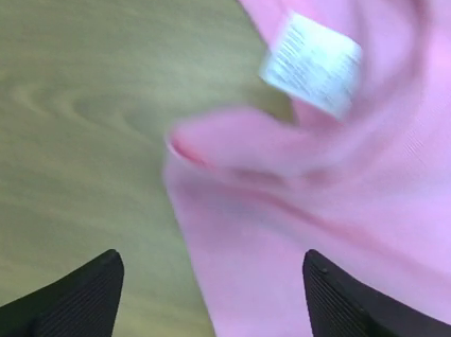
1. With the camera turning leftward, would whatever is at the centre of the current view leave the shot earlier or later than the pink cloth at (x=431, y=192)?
Later.
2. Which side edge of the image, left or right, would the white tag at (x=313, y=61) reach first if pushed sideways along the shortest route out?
Right.
